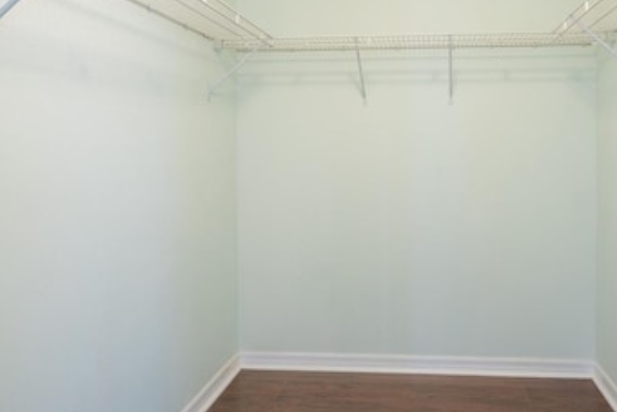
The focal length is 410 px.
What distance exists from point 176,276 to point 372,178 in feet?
3.69

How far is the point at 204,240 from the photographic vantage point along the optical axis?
235 centimetres

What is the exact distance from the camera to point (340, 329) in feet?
8.65

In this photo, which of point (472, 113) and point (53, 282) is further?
point (472, 113)

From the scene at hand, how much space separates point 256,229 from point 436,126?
126cm

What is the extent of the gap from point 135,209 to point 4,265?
0.51m

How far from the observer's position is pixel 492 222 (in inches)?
89.8

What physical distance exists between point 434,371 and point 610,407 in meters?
0.92

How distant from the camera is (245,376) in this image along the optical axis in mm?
2728

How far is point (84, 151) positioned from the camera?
1543mm

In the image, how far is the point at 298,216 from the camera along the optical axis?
102 inches

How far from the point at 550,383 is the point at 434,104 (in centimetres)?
172

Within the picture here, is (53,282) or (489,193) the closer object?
(53,282)

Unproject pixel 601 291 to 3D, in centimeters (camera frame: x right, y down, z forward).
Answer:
(164, 48, 211)

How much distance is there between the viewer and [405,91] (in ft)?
7.51

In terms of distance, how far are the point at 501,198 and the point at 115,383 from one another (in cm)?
198

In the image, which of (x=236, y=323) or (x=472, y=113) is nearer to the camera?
(x=472, y=113)

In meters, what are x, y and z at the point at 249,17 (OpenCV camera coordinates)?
(-0.33, -1.16, 2.47)

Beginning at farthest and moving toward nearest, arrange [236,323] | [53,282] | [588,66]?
[236,323] > [588,66] > [53,282]

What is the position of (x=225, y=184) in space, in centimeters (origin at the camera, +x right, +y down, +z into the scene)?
(-44, -15, 252)

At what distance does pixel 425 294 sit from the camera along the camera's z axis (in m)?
2.46

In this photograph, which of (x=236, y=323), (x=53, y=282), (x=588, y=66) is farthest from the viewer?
(x=236, y=323)

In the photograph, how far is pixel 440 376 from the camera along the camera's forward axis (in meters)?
2.47
